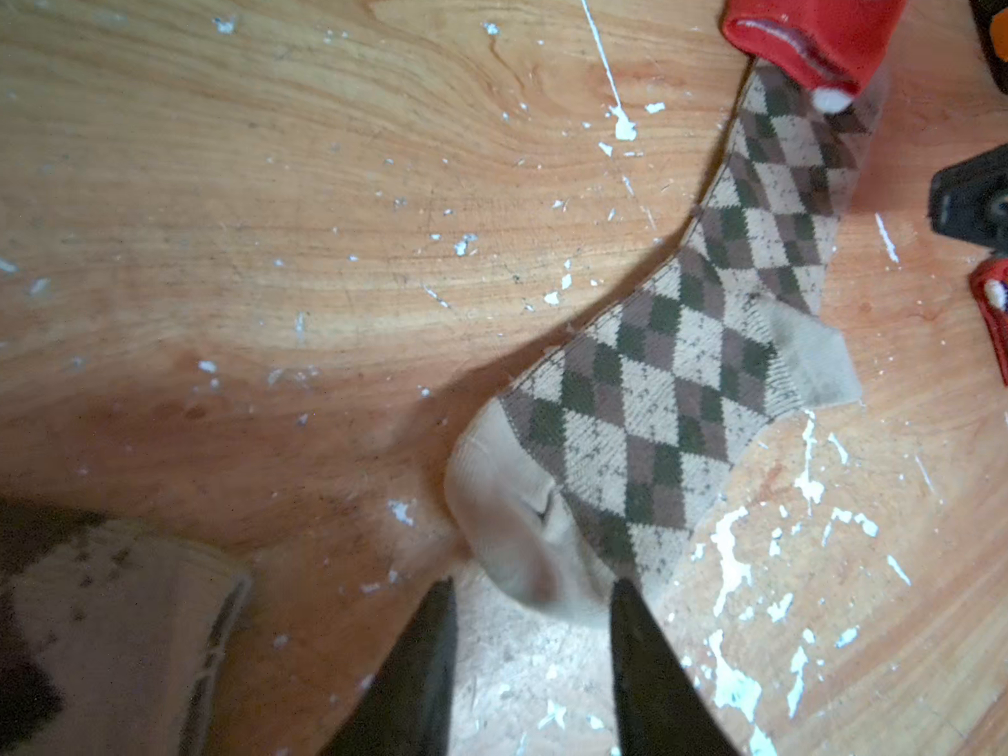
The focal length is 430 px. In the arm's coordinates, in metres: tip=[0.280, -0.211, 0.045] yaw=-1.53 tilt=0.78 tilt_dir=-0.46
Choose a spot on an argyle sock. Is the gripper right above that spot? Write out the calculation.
Argyle sock: at (590, 464)
Where the gripper would land: (490, 575)
Error right in the picture ≈ 0.030 m
Error up in the picture ≈ 0.027 m
Picture right, in the arm's axes = (cos(yaw), sin(yaw)) = (cos(-1.53), sin(-1.53)) = (0.041, -0.999)
Picture up, in the arm's axes = (-sin(yaw), cos(yaw)) = (0.999, 0.041)
Move = error right × picture right + error up × picture up = 0.030 × (0.041, -0.999) + 0.027 × (0.999, 0.041) = (0.028, -0.029) m
Target = tip + move = (0.280, -0.211) + (0.028, -0.029) = (0.308, -0.240) m
Length of the move = √(0.028² + (-0.029)²) = 0.040 m
Lined up (within 0.02 m)? 0.040 ≥ 0.02, so no
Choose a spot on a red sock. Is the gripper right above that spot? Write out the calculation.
Red sock: at (813, 26)
Where the gripper would land: (490, 575)
Error right in the picture ≈ 0.148 m
Error up in the picture ≈ 0.210 m
Picture right, in the arm's axes = (cos(yaw), sin(yaw)) = (cos(-1.53), sin(-1.53)) = (0.041, -0.999)
Picture up, in the arm's axes = (-sin(yaw), cos(yaw)) = (0.999, 0.041)
Move = error right × picture right + error up × picture up = 0.148 × (0.041, -0.999) + 0.210 × (0.999, 0.041) = (0.216, -0.139) m
Target = tip + move = (0.280, -0.211) + (0.216, -0.139) = (0.496, -0.350) m
Length of the move = √(0.216² + (-0.139)²) = 0.257 m
Lined up (within 0.02 m)? 0.257 ≥ 0.02, so no
